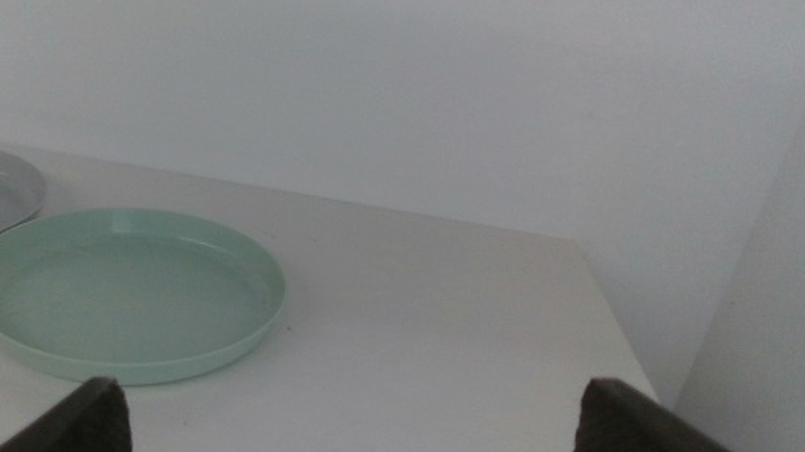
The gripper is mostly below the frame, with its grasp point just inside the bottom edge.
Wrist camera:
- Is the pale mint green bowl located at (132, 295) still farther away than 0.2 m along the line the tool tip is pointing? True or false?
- true
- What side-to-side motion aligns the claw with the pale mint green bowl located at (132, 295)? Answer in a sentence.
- Measured sideways from the fingers, the position of the pale mint green bowl located at (132, 295) is 4.8 in left.
